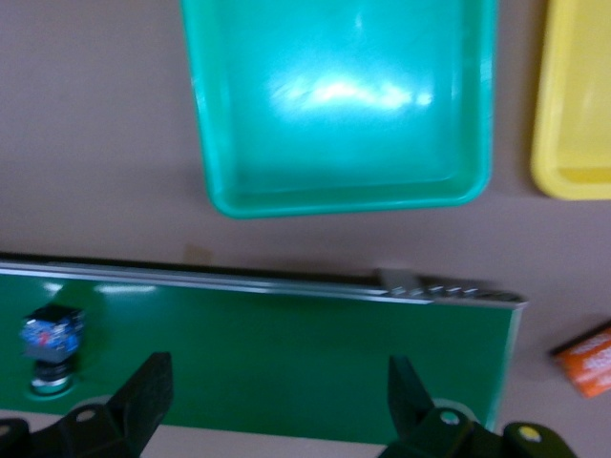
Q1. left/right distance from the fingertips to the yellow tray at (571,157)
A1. Right 251 mm.

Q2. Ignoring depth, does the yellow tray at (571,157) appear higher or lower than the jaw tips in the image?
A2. Higher.

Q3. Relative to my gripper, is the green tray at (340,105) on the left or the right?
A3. Right.

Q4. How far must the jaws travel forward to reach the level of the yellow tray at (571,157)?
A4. 179 mm.

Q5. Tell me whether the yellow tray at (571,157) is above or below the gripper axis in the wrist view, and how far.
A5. Up 105 mm.

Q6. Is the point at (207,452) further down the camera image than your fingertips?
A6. Yes.

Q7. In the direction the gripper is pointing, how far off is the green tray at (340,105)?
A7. 191 mm.

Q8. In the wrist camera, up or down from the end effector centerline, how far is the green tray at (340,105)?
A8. Up 153 mm.

